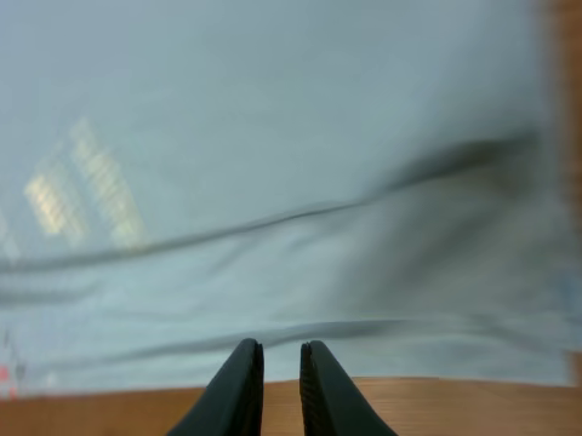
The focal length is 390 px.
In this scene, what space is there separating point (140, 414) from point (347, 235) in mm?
247

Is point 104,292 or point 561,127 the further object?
point 104,292

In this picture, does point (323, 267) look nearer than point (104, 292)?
Yes

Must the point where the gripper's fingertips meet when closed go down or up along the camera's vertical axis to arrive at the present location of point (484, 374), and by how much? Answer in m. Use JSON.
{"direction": "down", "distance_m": 0.053}

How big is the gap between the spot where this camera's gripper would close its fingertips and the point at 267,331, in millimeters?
170

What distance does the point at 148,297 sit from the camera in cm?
28.4

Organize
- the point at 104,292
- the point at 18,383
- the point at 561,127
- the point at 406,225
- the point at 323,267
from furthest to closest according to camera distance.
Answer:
the point at 18,383 → the point at 104,292 → the point at 323,267 → the point at 406,225 → the point at 561,127

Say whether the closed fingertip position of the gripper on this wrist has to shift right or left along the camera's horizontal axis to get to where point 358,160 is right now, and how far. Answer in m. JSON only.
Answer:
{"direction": "right", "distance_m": 0.038}

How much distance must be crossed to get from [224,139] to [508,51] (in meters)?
0.148

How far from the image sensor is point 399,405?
24.5 centimetres

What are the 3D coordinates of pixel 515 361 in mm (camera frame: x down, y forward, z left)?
(78, 214, -121)

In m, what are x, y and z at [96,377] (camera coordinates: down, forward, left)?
(0.136, 0.328, 0.166)

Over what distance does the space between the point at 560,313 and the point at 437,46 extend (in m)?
0.145

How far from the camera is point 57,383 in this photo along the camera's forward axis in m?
0.348

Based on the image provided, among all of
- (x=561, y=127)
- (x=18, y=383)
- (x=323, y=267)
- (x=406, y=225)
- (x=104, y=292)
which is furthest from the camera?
(x=18, y=383)

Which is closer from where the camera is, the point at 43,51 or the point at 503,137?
the point at 503,137

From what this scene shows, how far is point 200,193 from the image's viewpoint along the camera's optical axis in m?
0.245

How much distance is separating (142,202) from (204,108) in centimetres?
8.0

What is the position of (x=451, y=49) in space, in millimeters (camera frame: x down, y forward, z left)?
(-78, 181, -74)

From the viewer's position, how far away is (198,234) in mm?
255

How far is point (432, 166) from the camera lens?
19.9 cm

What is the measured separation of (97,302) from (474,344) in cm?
26.6

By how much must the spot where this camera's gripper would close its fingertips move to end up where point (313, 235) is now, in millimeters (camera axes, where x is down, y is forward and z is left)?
(-24, 135, -16)

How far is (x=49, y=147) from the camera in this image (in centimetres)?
27.3

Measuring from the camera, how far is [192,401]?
303mm

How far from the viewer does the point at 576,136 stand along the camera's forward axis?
17.6 cm

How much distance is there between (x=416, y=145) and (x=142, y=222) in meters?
0.182
